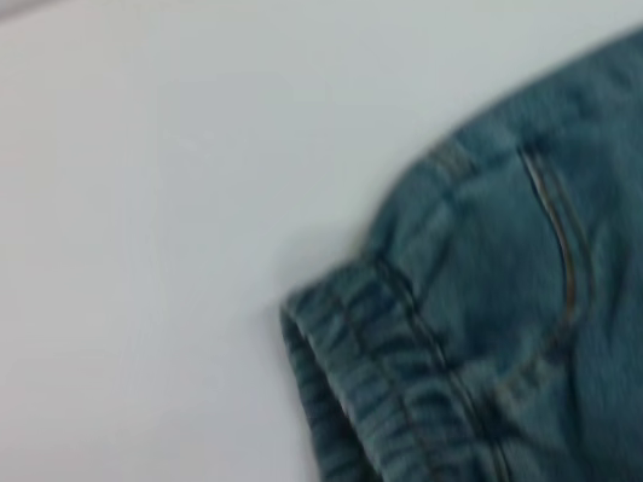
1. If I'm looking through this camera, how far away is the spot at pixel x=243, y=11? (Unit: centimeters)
38.5 centimeters
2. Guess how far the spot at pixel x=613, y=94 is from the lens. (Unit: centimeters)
33.2 centimeters
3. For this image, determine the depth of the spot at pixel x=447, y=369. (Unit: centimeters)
28.3 centimeters
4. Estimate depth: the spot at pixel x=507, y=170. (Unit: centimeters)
32.0 centimeters
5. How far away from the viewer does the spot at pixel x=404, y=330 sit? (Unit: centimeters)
29.0 centimeters
